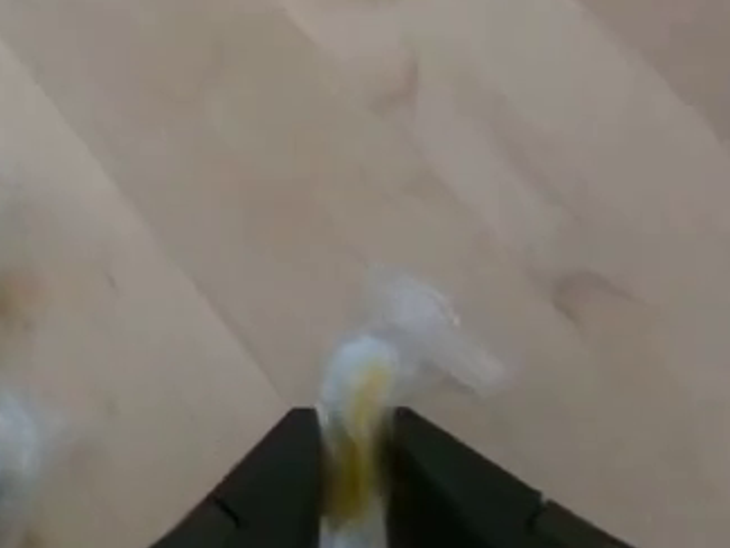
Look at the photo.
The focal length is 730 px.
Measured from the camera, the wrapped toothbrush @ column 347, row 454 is 5 inches away.
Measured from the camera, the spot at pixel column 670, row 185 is 6 inches away.
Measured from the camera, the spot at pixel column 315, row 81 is 6 inches away.
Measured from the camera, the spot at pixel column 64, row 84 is 5 inches away.
